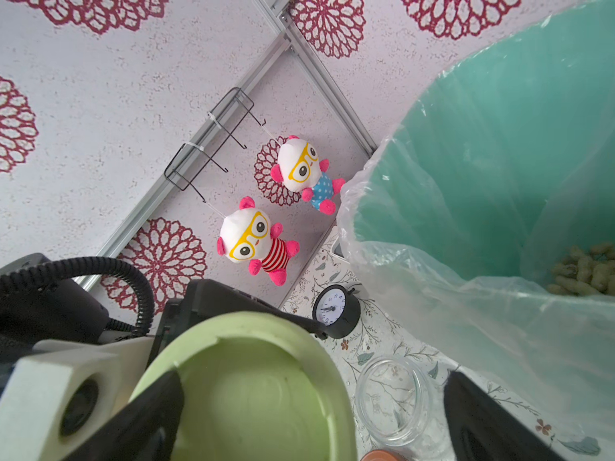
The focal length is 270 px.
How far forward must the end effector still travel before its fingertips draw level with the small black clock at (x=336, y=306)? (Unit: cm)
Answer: 33.7 centimetres
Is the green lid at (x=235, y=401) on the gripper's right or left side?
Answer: left
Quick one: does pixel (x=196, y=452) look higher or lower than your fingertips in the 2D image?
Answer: lower
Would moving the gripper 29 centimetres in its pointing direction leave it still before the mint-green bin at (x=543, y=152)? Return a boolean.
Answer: false
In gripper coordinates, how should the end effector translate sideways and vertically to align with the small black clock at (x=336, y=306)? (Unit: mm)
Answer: right 40 millimetres, then down 250 millimetres
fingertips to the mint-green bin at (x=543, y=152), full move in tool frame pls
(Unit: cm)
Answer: right 21.7 centimetres, then up 3.9 centimetres, then forward 20.2 centimetres
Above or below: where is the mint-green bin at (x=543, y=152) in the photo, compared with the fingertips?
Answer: above
